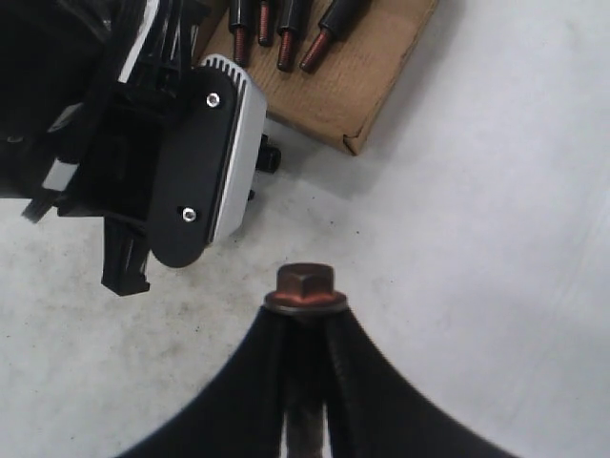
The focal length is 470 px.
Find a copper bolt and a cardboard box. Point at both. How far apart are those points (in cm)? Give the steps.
Copper bolt: at (322, 43), depth ≈ 32.6 cm
Cardboard box: at (334, 104), depth ≈ 32.7 cm
Gap across the image ≈ 4.3 cm
Depth gap = 32.7 - 32.6 = 0.1 cm
Total distance = √(gap across the image² + depth gap²) = √(4.3² + 0.1²) = 4.3 cm
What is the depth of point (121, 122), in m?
0.20
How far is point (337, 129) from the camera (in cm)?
32.2
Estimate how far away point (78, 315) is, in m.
0.35
